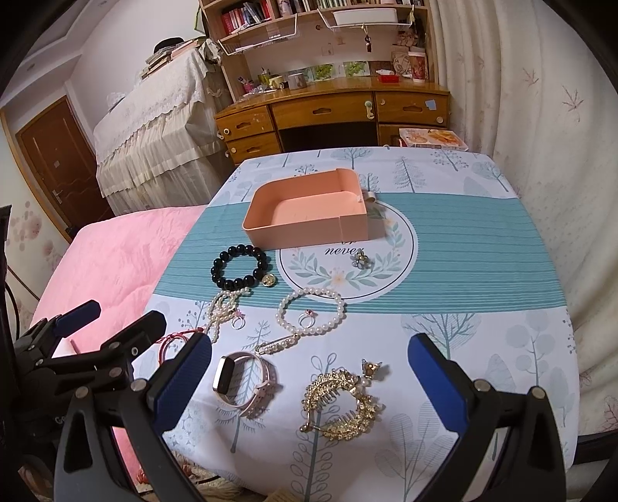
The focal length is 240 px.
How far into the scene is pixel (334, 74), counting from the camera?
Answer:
44.6 inches
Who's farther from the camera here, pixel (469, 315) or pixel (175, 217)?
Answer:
Pixel (175, 217)
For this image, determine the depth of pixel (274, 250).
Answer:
13.8 inches
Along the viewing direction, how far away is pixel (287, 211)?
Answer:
15.7 inches
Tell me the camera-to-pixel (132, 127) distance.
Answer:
44.0 inches
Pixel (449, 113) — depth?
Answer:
29.5 inches
